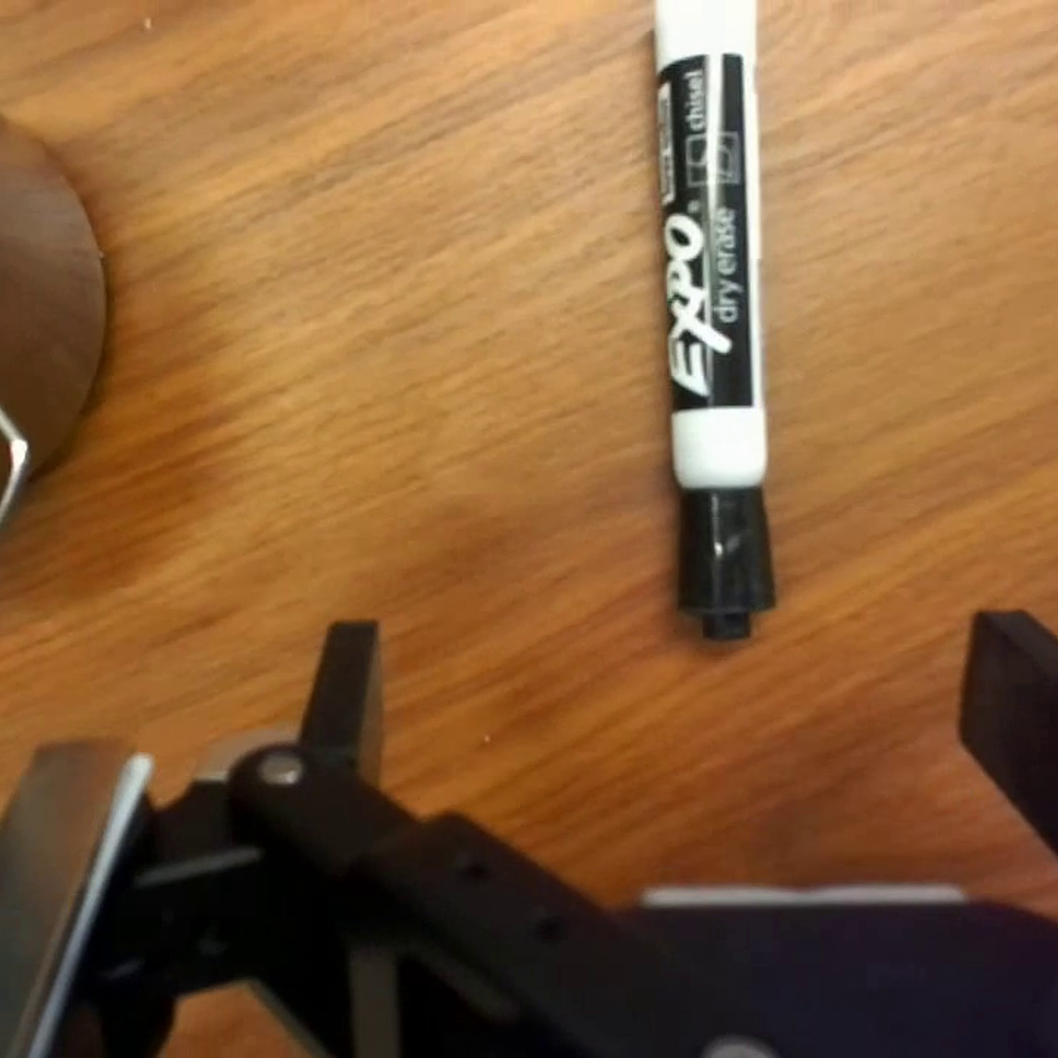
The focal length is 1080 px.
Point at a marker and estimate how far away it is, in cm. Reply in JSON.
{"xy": [716, 294], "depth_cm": 20.4}
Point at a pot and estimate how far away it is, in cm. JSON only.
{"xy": [8, 250], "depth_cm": 17.7}
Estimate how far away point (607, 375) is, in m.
0.217
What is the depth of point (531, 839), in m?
0.222
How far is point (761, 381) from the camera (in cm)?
20.9
